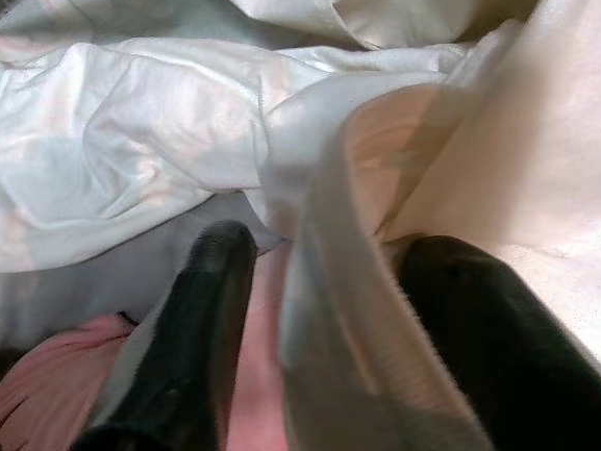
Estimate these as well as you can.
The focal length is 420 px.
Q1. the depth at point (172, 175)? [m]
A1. about 0.208 m

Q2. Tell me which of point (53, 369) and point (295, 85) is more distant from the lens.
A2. point (53, 369)

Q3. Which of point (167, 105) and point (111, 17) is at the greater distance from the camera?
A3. point (111, 17)

